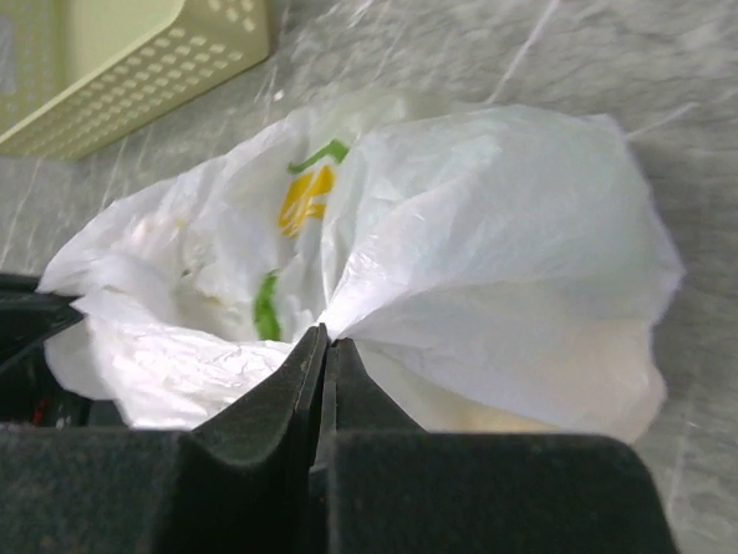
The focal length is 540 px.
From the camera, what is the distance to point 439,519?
0.030 meters

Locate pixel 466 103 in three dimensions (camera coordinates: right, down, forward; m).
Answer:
(0.051, -0.092, 0.287)

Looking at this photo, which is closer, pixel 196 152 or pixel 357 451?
pixel 357 451

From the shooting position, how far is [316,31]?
13.76 inches

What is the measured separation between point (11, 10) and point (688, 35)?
1.818 ft

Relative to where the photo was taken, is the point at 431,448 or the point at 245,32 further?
the point at 245,32

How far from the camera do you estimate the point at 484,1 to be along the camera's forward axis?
288 mm

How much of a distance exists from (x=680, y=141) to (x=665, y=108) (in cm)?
1.6

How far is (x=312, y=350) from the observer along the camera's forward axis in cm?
12.2

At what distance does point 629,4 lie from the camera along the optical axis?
250 millimetres

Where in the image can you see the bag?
[485,222]

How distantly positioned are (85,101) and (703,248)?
39.9 cm

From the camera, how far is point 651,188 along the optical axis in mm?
244

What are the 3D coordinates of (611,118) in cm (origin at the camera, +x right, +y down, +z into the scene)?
(11.2, -7.3, 25.3)

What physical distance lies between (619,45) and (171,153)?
0.329 m

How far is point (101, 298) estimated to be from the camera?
21.4 cm

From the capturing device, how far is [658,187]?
0.794 ft

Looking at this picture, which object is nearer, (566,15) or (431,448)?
(431,448)
